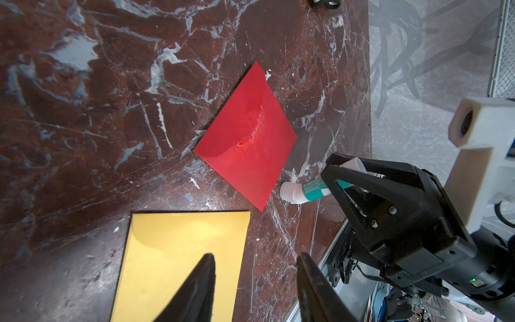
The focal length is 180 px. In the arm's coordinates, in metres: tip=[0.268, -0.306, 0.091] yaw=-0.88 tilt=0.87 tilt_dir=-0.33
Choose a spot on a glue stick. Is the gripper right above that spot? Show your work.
Glue stick: at (297, 193)
Where the gripper would land: (190, 221)
Offset right in the picture ≈ 0.122 m
Offset up in the picture ≈ 0.006 m
Picture right, in the arm's axes = (cos(yaw), sin(yaw)) = (cos(-0.88), sin(-0.88)) = (0.637, -0.771)
Picture up, in the arm's axes = (-sin(yaw), cos(yaw)) = (0.771, 0.637)
Move = offset right × picture right + offset up × picture up = 0.122 × (0.637, -0.771) + 0.006 × (0.771, 0.637) = (0.082, -0.090) m
Target = tip + move = (0.268, -0.306) + (0.082, -0.090) = (0.350, -0.396) m
Distance to move = √(0.082² + (-0.090)²) = 0.122 m
Lined up (within 0.02 m)? 0.122 ≥ 0.02, so no
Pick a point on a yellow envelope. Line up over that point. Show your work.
Yellow envelope: at (170, 239)
Where the gripper would land: (190, 221)
Offset right in the picture ≈ -0.017 m
Offset up in the picture ≈ -0.009 m
Picture right, in the arm's axes = (cos(yaw), sin(yaw)) = (cos(-0.88), sin(-0.88)) = (0.637, -0.771)
Picture up, in the arm's axes = (-sin(yaw), cos(yaw)) = (0.771, 0.637)
Move = offset right × picture right + offset up × picture up = -0.017 × (0.637, -0.771) + (-0.009) × (0.771, 0.637) = (-0.018, 0.007) m
Target = tip + move = (0.268, -0.306) + (-0.018, 0.007) = (0.250, -0.299) m
Distance to move = √((-0.018)² + 0.007²) = 0.019 m
Lined up before moving (within 0.02 m)? 0.019 < 0.02, so yes
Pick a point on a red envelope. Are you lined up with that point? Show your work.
Red envelope: at (245, 144)
Where the gripper would land: (190, 221)
Offset right in the picture ≈ 0.058 m
Offset up in the picture ≈ 0.060 m
Picture right, in the arm's axes = (cos(yaw), sin(yaw)) = (cos(-0.88), sin(-0.88)) = (0.637, -0.771)
Picture up, in the arm's axes = (-sin(yaw), cos(yaw)) = (0.771, 0.637)
Move = offset right × picture right + offset up × picture up = 0.058 × (0.637, -0.771) + 0.060 × (0.771, 0.637) = (0.083, -0.006) m
Target = tip + move = (0.268, -0.306) + (0.083, -0.006) = (0.351, -0.312) m
Distance to move = √(0.083² + (-0.006)²) = 0.083 m
Lined up (within 0.02 m)? 0.083 ≥ 0.02, so no
